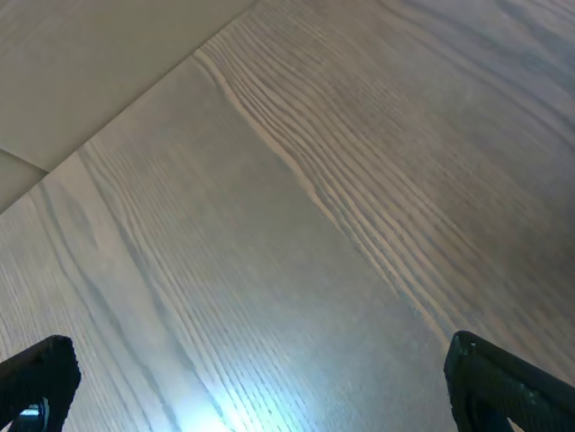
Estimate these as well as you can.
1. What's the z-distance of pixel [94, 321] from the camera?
0.406 m.
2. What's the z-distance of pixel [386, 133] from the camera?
0.395 m.
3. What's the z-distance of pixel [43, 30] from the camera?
0.361 m.
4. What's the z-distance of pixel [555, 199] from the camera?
0.344 m.
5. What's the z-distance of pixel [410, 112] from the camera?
0.396 m.
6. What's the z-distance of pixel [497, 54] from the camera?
0.394 m.
